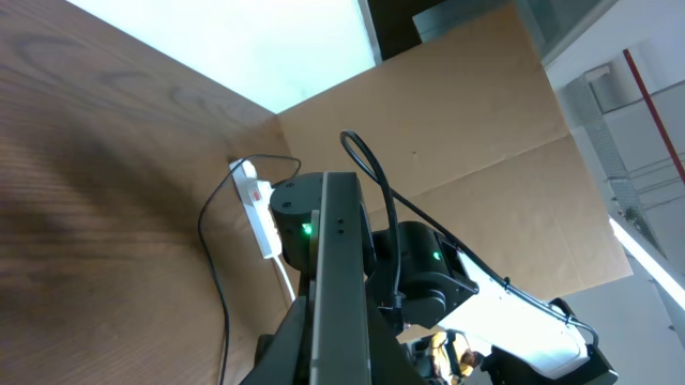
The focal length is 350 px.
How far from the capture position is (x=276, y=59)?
814 millimetres

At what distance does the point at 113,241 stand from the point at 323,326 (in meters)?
0.40

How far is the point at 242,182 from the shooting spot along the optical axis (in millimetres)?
698

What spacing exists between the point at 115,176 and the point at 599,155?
3291mm

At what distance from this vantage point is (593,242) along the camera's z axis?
906mm

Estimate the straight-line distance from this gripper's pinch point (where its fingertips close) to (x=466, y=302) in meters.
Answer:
0.23

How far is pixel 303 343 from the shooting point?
0.07 metres

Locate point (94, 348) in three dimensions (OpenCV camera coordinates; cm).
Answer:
(-23.2, 14.4, 31.8)

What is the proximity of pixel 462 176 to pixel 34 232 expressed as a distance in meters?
0.91

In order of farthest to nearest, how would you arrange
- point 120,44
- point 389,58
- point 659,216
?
point 659,216, point 389,58, point 120,44

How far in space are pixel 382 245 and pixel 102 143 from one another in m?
0.36

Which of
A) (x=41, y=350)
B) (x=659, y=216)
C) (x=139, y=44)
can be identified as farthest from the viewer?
(x=659, y=216)

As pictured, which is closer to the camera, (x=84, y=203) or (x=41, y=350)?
(x=41, y=350)

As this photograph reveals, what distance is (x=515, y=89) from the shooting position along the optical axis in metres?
0.93

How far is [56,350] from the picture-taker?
28.8 cm

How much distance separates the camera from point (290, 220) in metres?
0.24

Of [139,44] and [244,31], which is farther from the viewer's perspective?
[244,31]

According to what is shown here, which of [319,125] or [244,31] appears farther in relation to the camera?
[319,125]

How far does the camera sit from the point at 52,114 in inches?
14.49

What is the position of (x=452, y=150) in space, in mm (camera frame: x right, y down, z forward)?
(301, -120, 983)

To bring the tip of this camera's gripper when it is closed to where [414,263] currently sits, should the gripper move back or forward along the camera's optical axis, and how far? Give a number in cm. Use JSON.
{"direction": "forward", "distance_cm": 18.4}

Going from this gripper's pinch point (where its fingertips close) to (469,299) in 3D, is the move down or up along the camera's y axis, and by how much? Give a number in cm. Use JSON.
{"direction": "down", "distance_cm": 5.6}

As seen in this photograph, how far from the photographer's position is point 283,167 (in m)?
1.02

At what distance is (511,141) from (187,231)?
32.77 inches

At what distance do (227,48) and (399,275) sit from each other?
62.9cm

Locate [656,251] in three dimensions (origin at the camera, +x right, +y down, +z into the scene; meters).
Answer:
(2.195, 0.418, 2.432)

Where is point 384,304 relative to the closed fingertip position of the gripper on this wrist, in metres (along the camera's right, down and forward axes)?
(0.031, 0.052, 0.172)
